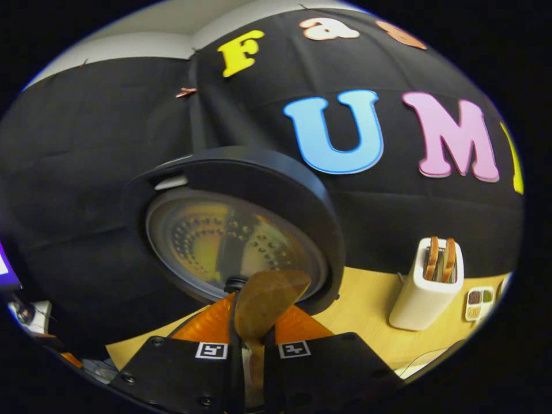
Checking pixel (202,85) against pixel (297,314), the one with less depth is pixel (297,314).
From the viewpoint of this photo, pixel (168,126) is 824 millimetres away.
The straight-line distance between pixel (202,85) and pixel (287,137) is 571 millimetres.
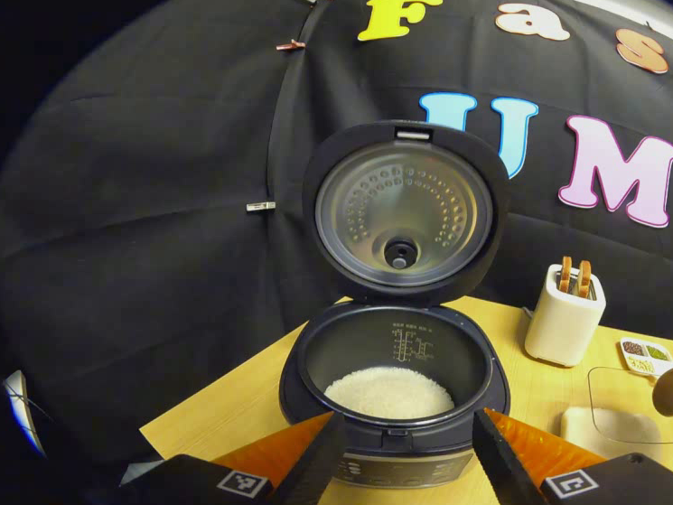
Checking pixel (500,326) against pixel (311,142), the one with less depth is pixel (500,326).
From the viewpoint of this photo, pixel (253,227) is 987 millimetres away.
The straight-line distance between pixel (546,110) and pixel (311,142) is 743 millimetres.
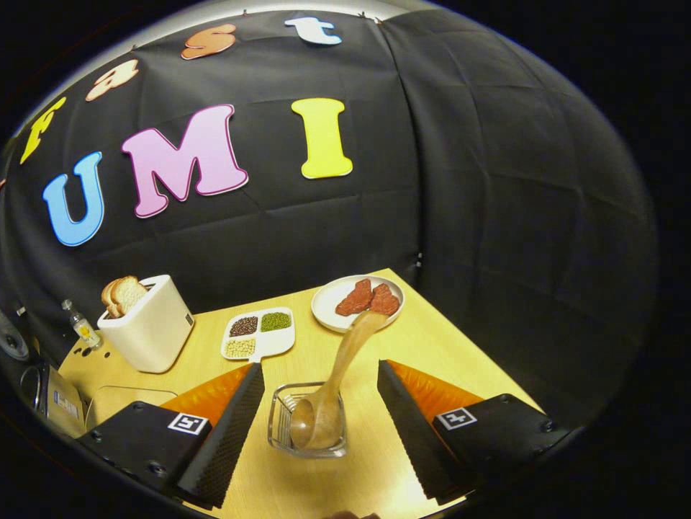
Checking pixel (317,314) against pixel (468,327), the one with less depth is pixel (317,314).
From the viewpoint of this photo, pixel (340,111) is 583 millimetres away.
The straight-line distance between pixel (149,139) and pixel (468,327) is 1282 millimetres.
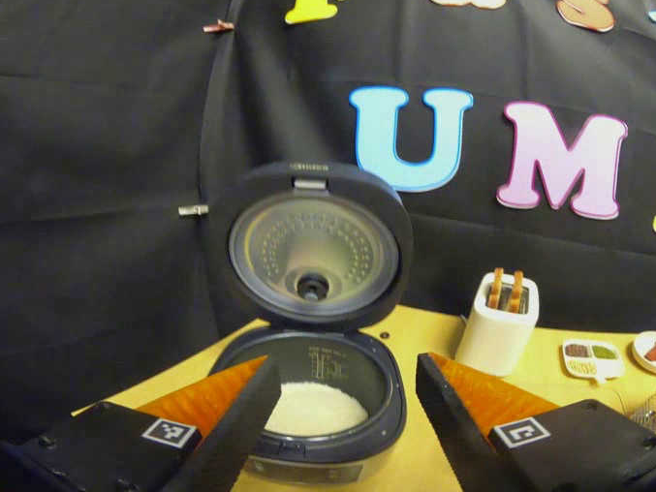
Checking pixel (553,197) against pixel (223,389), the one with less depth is pixel (223,389).
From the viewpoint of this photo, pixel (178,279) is 973 millimetres away.
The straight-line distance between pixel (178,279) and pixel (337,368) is 759 millimetres.
